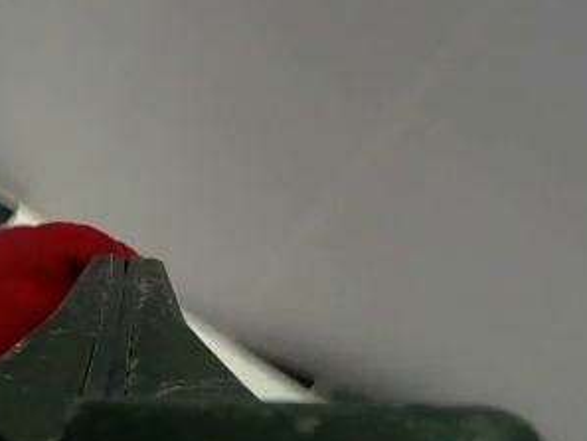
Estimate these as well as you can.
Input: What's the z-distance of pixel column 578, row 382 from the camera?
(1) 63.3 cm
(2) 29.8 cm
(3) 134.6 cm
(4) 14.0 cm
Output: 1
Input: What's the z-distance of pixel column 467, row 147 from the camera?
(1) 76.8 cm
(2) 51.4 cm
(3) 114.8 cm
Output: 2
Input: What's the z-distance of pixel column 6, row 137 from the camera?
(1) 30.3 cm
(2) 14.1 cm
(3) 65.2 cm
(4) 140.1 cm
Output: 3
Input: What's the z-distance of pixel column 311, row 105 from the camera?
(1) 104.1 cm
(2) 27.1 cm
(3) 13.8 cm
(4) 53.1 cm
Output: 4
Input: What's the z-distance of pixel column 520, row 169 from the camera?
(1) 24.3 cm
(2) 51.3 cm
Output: 2
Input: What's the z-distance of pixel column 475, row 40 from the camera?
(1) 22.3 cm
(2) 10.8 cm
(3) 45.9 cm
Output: 3
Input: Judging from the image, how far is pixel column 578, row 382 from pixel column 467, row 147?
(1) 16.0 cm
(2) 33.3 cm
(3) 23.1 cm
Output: 3
